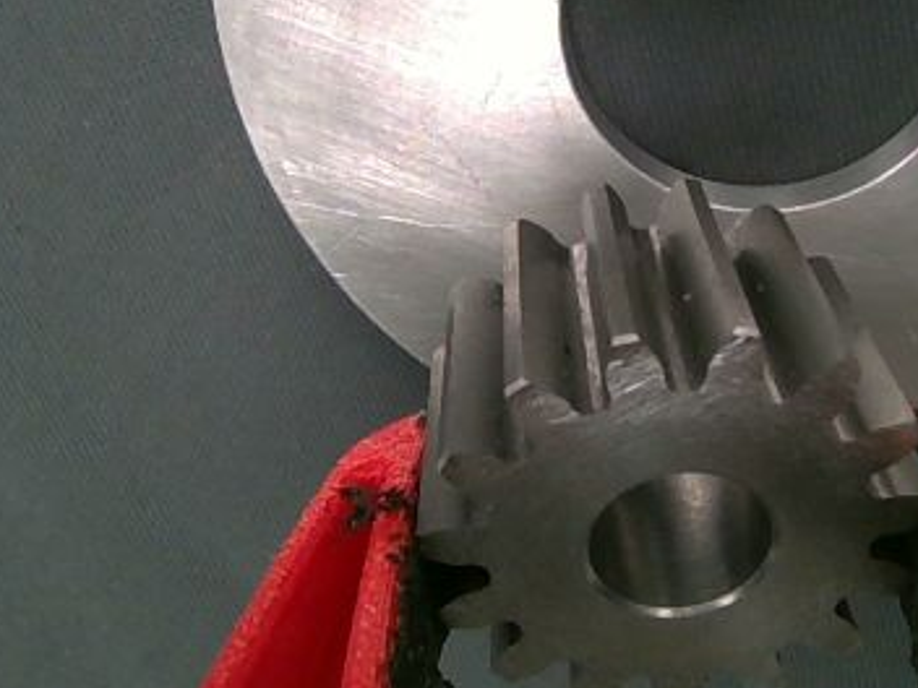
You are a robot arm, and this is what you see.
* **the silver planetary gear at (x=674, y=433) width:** 3.9 cm
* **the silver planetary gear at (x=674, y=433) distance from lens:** 7.6 cm
